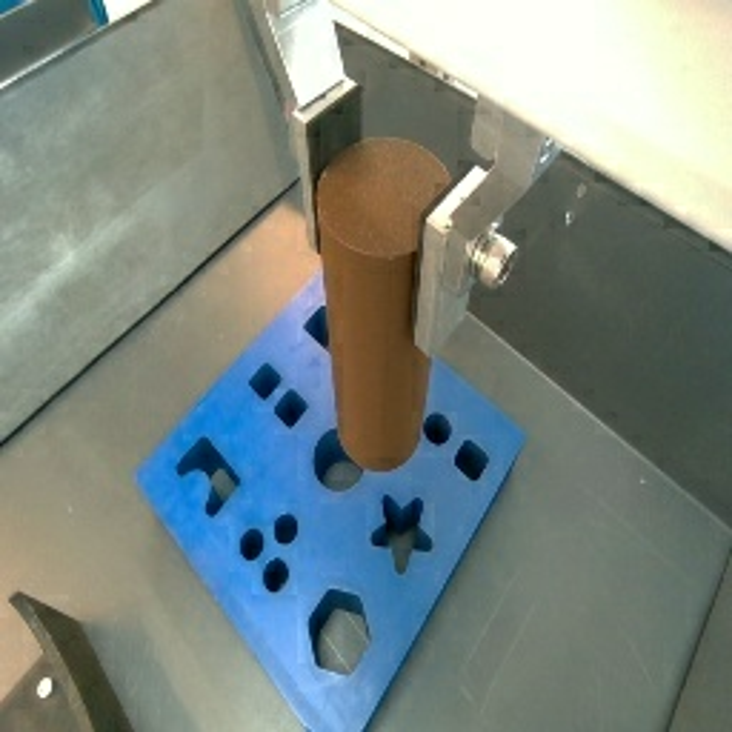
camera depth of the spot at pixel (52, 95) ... 16 inches
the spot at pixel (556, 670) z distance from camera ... 13 inches
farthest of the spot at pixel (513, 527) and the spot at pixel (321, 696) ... the spot at pixel (513, 527)
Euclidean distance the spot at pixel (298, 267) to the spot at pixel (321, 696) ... 13 inches
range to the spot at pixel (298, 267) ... 20 inches
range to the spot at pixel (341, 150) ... 5 inches
